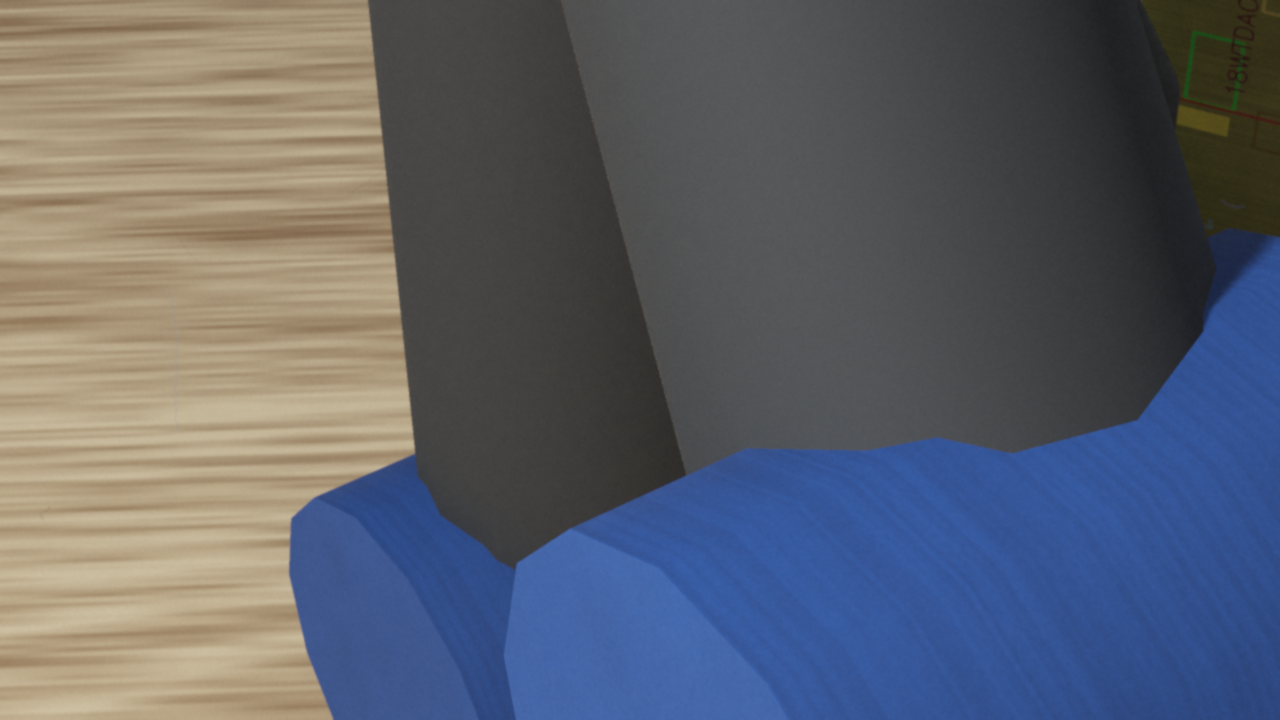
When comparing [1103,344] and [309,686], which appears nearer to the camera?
[1103,344]

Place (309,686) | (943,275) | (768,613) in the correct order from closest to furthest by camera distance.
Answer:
(768,613) < (943,275) < (309,686)

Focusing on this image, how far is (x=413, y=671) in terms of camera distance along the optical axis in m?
0.628

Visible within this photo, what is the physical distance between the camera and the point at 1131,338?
1.203 feet

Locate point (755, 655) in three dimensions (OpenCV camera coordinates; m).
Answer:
(0.013, 0.032, 0.334)

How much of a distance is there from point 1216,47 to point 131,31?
1.255ft

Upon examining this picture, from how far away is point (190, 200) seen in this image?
963 mm

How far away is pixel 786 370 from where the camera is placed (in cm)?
37.0

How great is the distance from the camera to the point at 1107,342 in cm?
36.5

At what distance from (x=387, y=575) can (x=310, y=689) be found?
19.5cm

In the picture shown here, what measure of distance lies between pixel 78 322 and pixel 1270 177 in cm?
35.4

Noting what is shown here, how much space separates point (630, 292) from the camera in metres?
0.569

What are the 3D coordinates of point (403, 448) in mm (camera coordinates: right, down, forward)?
(-68, 25, 876)

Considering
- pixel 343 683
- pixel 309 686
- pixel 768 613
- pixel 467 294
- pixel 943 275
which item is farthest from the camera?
pixel 309 686

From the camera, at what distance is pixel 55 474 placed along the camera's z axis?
869 mm

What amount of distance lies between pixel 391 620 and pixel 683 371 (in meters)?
0.254

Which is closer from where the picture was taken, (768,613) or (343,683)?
(768,613)

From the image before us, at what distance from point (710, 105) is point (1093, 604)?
0.079 metres

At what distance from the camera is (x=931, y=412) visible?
36.2cm

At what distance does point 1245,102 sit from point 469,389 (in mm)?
338

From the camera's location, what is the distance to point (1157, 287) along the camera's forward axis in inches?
14.66

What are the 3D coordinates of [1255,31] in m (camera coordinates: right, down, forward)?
(0.169, -0.090, 0.835)

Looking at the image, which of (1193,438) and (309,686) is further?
(309,686)
